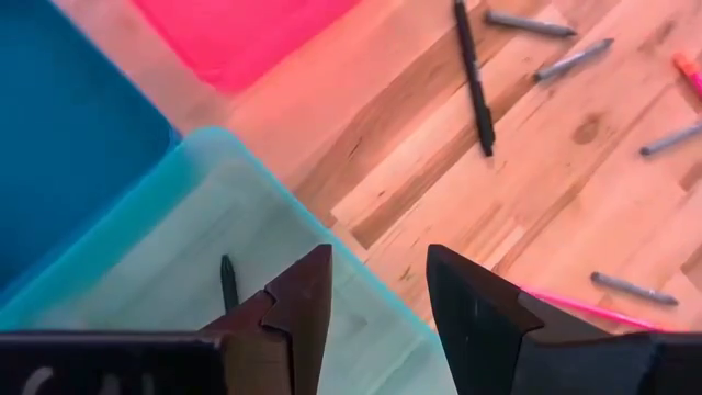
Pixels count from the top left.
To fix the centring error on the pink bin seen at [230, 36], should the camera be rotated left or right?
Left
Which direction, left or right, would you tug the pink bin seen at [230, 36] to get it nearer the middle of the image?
Right
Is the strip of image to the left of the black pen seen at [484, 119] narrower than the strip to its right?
No
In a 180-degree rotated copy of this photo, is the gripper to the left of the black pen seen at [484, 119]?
No
